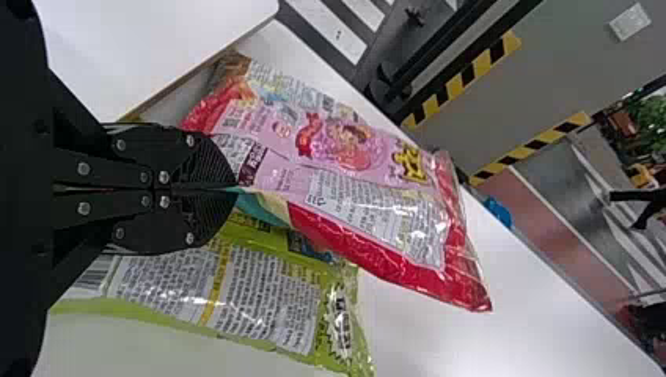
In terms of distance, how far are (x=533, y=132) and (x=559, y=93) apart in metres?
0.26

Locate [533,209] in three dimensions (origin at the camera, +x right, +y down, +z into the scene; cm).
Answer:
(175.5, 20.4, 305.7)

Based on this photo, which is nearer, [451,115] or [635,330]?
[451,115]

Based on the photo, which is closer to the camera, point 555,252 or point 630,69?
point 630,69

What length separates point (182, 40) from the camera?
31.5 centimetres

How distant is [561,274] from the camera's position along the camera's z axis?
104.18 inches

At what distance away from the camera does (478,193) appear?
2376 mm

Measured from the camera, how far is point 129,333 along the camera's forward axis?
23.8 centimetres

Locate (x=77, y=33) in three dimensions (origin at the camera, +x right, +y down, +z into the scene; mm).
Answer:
(-193, -114, 251)

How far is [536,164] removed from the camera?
392.2 cm

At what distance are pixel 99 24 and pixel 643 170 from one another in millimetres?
10751

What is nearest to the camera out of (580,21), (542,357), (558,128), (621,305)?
(542,357)

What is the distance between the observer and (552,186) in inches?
152.31

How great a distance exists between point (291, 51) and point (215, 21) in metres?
0.16

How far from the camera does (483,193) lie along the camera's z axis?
2.50 metres

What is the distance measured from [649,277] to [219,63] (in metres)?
6.35

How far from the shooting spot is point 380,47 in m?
2.75
